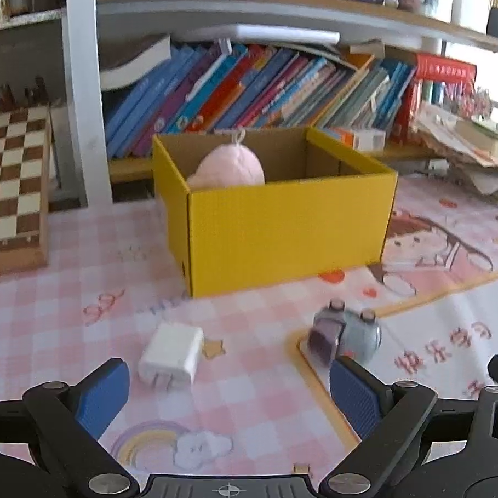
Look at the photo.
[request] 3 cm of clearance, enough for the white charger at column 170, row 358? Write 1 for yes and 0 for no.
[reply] 0
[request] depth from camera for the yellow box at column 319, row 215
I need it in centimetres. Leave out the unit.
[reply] 41.3
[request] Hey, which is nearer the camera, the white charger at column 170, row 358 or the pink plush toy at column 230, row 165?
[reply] white charger
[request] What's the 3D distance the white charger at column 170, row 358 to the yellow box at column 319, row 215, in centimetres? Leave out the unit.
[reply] 21.1
